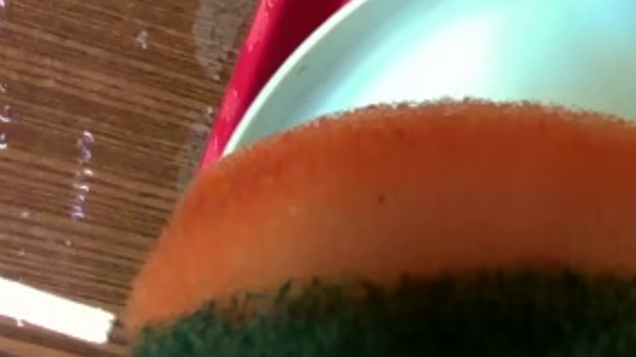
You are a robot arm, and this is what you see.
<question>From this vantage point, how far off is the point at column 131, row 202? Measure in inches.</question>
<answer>6.8 in</answer>
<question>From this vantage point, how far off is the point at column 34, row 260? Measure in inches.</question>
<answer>7.0 in</answer>
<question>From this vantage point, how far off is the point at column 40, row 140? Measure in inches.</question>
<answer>6.7 in</answer>
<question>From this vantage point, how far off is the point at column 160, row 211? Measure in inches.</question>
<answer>6.8 in</answer>
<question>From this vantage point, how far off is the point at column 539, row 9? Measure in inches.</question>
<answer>5.9 in</answer>
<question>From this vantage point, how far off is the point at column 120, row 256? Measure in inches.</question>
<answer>7.0 in</answer>
